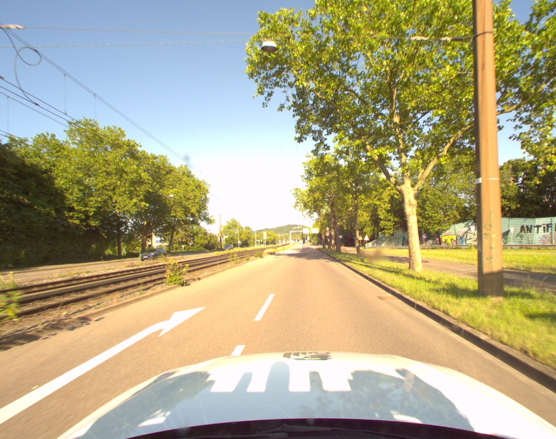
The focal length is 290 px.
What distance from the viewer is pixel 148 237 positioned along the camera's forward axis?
62610 mm

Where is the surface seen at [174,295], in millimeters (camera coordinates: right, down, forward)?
(-3023, 2246, 8866)

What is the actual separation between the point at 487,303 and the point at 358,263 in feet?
34.2

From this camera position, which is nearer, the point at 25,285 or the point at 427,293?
the point at 427,293

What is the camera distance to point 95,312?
6.49 metres

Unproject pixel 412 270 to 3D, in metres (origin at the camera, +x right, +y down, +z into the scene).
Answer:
(5.56, 2.06, 11.45)

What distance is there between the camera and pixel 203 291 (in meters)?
9.66

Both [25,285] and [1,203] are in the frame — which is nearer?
[25,285]

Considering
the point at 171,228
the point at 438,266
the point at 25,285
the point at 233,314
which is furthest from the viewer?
the point at 171,228

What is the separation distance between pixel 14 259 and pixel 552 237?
5893cm

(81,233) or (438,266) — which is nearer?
(438,266)

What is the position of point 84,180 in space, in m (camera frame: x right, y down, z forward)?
(-22.09, -4.30, 36.34)

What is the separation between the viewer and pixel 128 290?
422 inches

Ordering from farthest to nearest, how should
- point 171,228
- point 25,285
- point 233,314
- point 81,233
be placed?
point 171,228
point 81,233
point 25,285
point 233,314

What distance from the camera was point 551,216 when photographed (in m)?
37.5

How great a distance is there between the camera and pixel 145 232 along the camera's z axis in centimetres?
5524

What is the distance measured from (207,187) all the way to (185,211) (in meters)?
14.4

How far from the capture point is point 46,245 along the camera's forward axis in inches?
1312

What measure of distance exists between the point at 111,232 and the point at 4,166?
570 inches

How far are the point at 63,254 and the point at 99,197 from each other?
753 centimetres

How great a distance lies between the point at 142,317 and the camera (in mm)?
6301

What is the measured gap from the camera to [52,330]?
538 centimetres

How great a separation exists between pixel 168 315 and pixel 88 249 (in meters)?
40.5
